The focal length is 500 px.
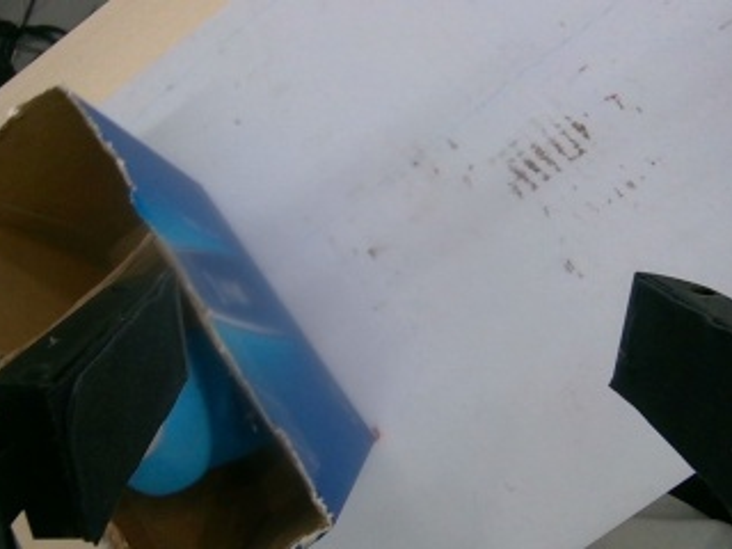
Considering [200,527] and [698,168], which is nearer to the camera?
[200,527]

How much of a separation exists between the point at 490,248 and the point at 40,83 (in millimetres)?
428

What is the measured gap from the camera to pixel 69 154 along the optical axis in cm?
28.6

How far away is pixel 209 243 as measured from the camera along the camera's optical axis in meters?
0.30

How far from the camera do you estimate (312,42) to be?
1.312 feet

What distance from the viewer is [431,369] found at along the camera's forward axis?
0.37 m

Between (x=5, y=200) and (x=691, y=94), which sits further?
(x=691, y=94)

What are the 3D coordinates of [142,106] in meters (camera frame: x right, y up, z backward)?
(-0.187, 0.141, -0.410)

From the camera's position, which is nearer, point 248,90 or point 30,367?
point 30,367

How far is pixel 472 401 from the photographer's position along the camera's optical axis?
36.2 cm

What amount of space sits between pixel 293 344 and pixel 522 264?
0.576 feet

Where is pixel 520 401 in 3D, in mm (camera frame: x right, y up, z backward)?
(110, -91, -359)

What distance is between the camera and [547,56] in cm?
38.0

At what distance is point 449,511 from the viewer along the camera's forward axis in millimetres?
356

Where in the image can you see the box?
(255, 332)

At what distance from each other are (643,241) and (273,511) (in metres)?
0.33

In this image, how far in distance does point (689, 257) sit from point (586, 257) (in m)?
0.07

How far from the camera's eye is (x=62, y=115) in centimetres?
25.9
